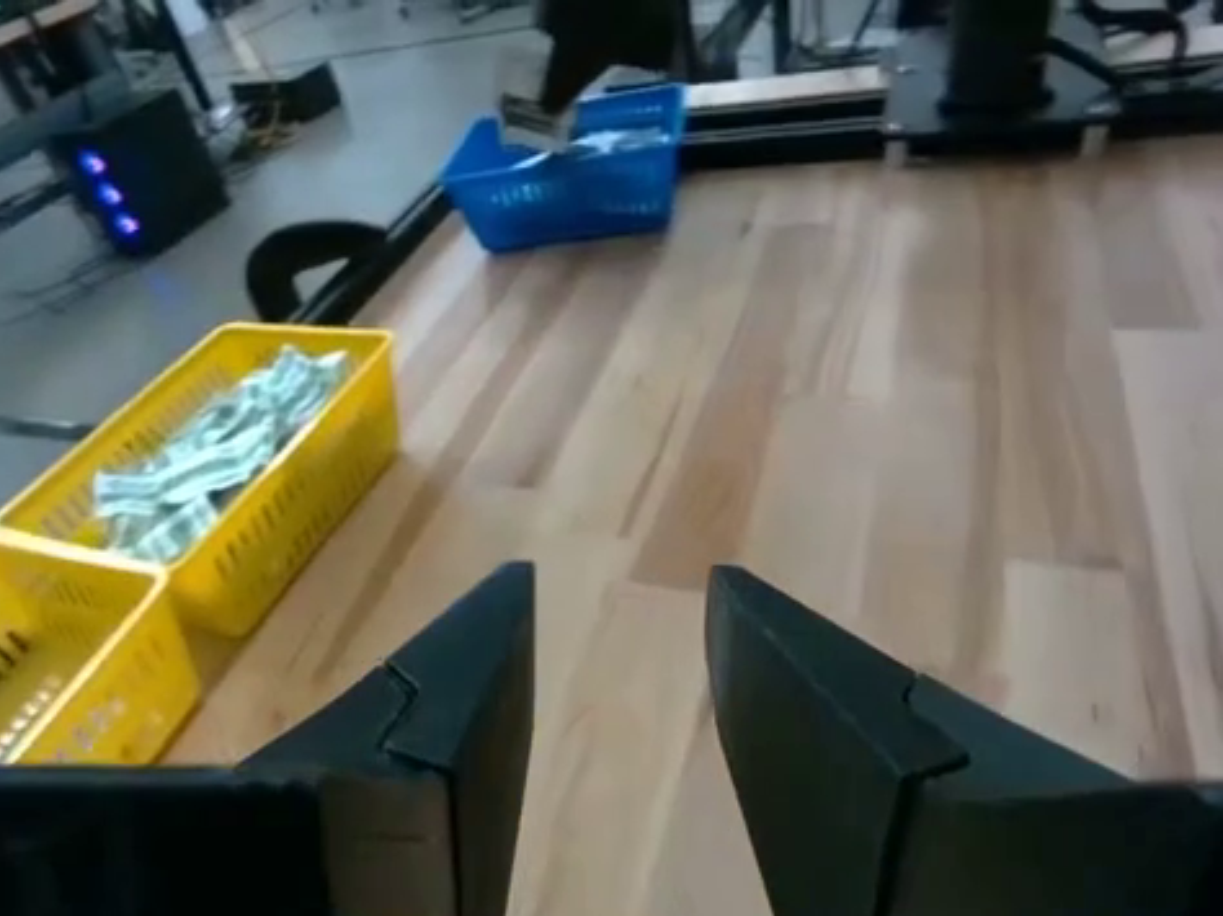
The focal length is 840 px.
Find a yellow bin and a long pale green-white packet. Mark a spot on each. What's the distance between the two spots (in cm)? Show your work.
Yellow bin: pixel (241, 566), depth ≈ 32.1 cm
Long pale green-white packet: pixel (161, 501), depth ≈ 33.4 cm
Gap across the image ≈ 4.4 cm
Depth gap = 33.4 − 32.1 = 1.3 cm
Distance = √(gap across the image² + depth gap²) = √(4.4² + 1.3²) = 4.6 cm
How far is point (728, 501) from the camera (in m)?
0.335
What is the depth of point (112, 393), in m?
2.359
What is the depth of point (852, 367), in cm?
38.3
